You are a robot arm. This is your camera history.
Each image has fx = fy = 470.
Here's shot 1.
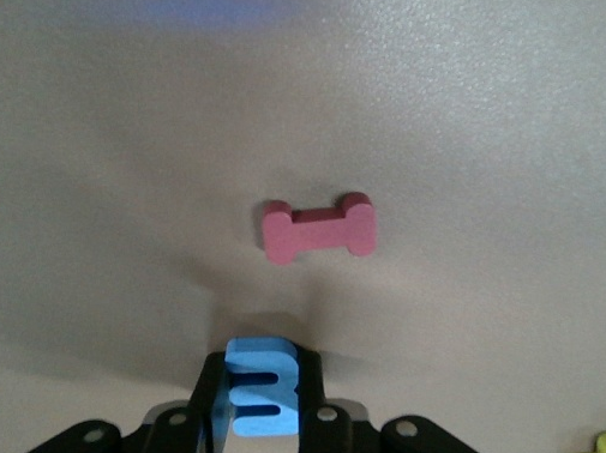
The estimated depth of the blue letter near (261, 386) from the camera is 15.0 centimetres.
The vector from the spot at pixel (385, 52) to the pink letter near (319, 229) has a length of 5.0 centimetres.
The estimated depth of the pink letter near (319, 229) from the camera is 13.0 centimetres.
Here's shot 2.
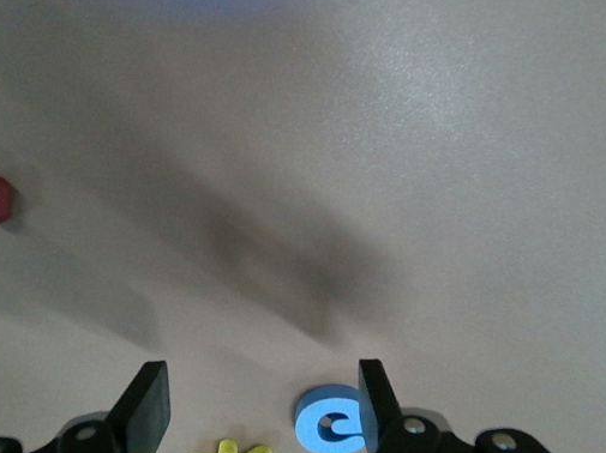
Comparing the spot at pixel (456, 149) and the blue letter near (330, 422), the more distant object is the blue letter near (330, 422).
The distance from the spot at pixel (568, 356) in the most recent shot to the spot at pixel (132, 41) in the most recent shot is 20.1 centimetres.
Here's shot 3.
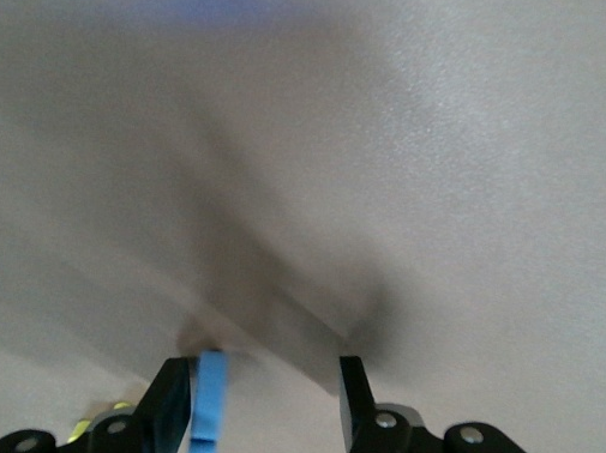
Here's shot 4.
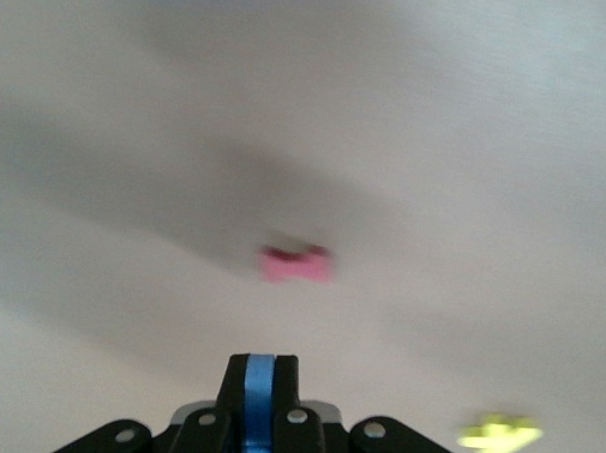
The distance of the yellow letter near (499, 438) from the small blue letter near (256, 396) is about 18.7 centimetres.
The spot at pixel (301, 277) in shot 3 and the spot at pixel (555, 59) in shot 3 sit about 9.3 centimetres from each other.
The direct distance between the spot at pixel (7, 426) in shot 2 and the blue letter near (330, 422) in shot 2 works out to 13.3 centimetres.
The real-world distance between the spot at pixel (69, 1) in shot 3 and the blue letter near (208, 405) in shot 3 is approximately 12.2 centimetres.
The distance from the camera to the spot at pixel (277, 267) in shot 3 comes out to 14.3 centimetres.
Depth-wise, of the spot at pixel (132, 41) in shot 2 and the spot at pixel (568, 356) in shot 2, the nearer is the spot at pixel (132, 41) in shot 2.
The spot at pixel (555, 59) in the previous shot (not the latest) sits 12.2 centimetres from the camera.
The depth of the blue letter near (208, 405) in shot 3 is 14.6 centimetres.
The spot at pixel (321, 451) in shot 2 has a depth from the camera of 19.3 centimetres.
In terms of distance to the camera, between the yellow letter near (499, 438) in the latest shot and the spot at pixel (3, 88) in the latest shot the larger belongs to the yellow letter near (499, 438) in the latest shot.
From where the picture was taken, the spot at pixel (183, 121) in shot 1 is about 12.4 centimetres away.
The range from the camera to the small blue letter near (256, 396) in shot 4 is 13.1 centimetres.
